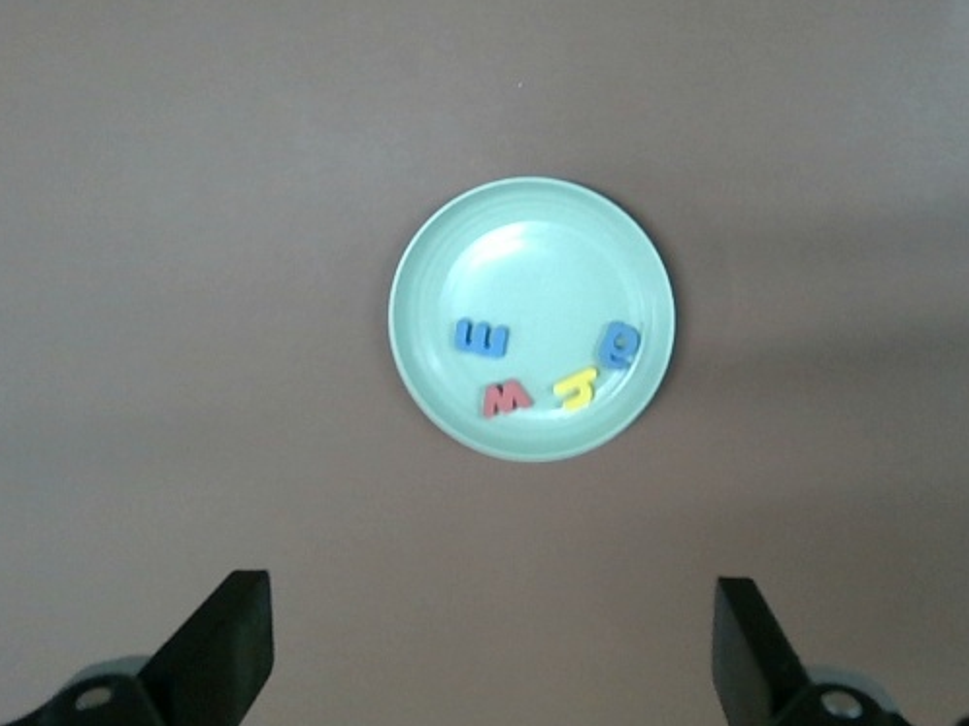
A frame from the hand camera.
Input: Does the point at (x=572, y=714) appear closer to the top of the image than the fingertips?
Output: No.
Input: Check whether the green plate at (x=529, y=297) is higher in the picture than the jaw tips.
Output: Yes.
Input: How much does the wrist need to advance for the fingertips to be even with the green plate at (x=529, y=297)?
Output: Something like 384 mm.
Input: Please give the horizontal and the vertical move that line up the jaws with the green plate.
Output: Move 0 mm to the right and 52 mm up to align with the green plate.
